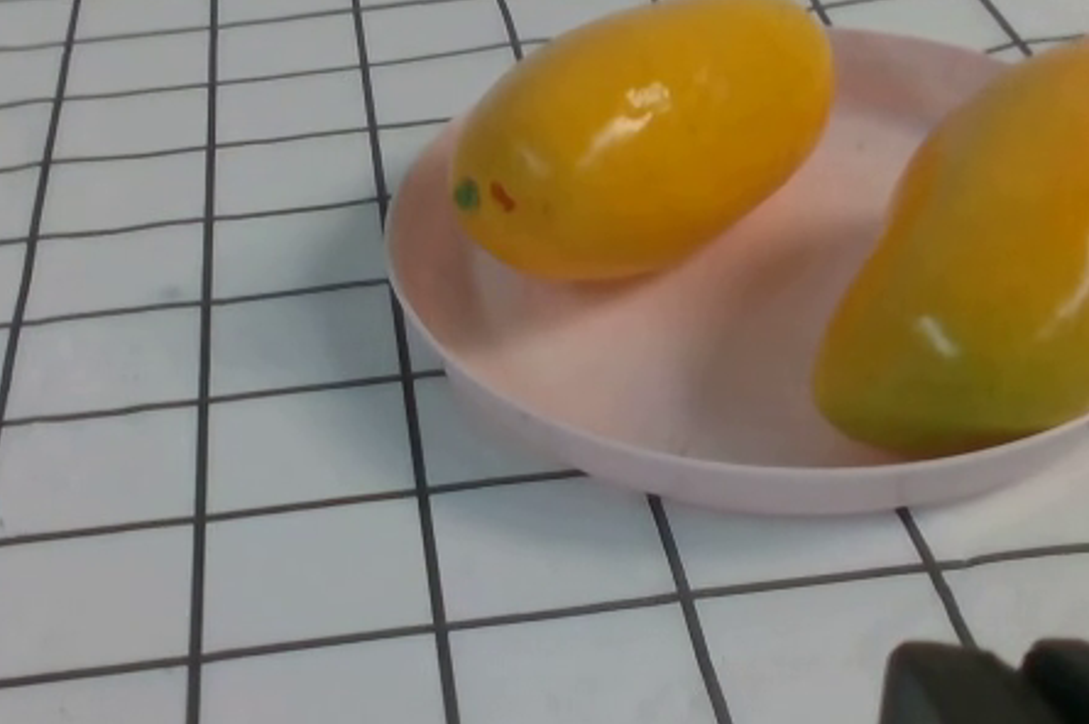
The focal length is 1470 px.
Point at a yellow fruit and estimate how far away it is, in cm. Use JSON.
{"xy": [664, 116], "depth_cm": 32.1}
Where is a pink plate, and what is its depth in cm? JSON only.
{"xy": [664, 385], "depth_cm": 33.5}
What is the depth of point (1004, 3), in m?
0.458
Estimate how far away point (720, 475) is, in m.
0.286
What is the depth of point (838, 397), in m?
0.300
